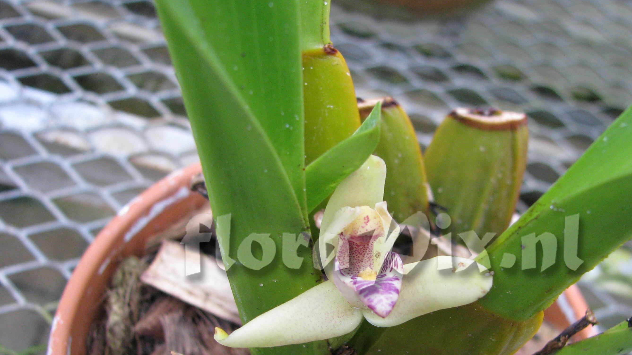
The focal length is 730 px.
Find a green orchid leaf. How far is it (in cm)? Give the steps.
Position in the image: (342, 160)
Edges: (307, 199), (379, 103)
Size in the image = √((379 - 307)² + (199 - 103)²) = 120 px
Physical size ≈ 3.0 cm
Depth = focal length · physical size / size in the image = 730 · 3.0 / 120 = 18.2 cm
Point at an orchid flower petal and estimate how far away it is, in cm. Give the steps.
Position in the image: (299, 321)
Edges: (218, 341), (359, 310)
Size in the image = √((359 - 218)² + (341 - 310)²) = 144 px
Physical size ≈ 3.6 cm
Depth = focal length · physical size / size in the image = 730 · 3.6 / 144 = 18.2 cm
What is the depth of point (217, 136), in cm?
16.2
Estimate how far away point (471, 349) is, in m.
0.205
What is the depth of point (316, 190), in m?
0.192
